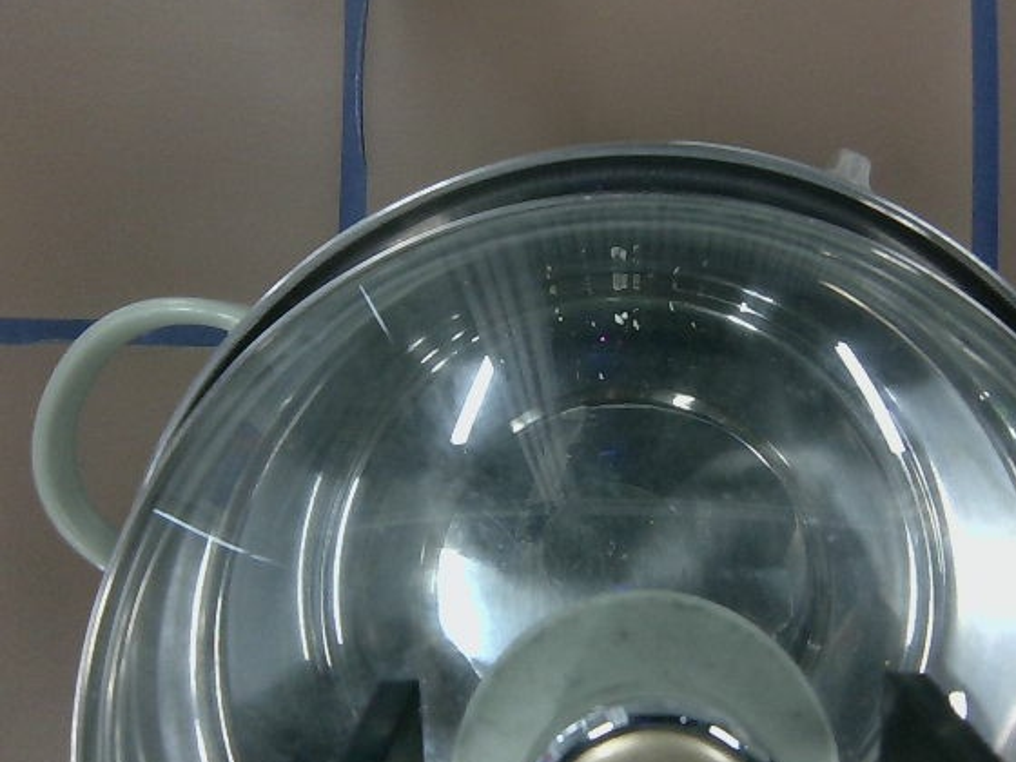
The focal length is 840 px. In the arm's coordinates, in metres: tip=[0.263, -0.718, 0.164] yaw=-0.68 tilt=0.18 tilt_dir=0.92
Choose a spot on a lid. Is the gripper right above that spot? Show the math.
Lid: pixel (917, 501)
Where the gripper would land: (646, 701)
Gap right in the picture ≈ 0.087 m
Gap up in the picture ≈ 0.031 m
Picture right, in the arm's axes = (cos(yaw), sin(yaw)) = (cos(-0.68), sin(-0.68)) = (0.778, -0.629)
Picture up, in the arm's axes = (-sin(yaw), cos(yaw)) = (0.629, 0.778)
Move = gap right * picture right + gap up * picture up = 0.087 * (0.778, -0.629) + 0.031 * (0.629, 0.778) = (0.087, -0.031) m
Goal = tip + move = (0.263, -0.718) + (0.087, -0.031) = (0.350, -0.749) m
Length of the move = sqrt(0.087^2 + (-0.031)^2) = 0.092 m
Lined up (within 0.02 m)? 0.092 >= 0.02, so no
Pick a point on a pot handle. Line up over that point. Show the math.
Pot handle: pixel (86, 532)
Where the gripper would land: (646, 701)
Gap right in the picture ≈ -0.129 m
Gap up in the picture ≈ 0.032 m
Picture right, in the arm's axes = (cos(yaw), sin(yaw)) = (cos(-0.68), sin(-0.68)) = (0.778, -0.629)
Picture up, in the arm's axes = (-sin(yaw), cos(yaw)) = (0.629, 0.778)
Move = gap right * picture right + gap up * picture up = -0.129 * (0.778, -0.629) + 0.032 * (0.629, 0.778) = (-0.080, 0.106) m
Goal = tip + move = (0.263, -0.718) + (-0.080, 0.106) = (0.183, -0.612) m
Length of the move = sqrt((-0.080)^2 + 0.106^2) = 0.133 m
Lined up to begin with (within 0.02 m)? 0.133 >= 0.02, so no
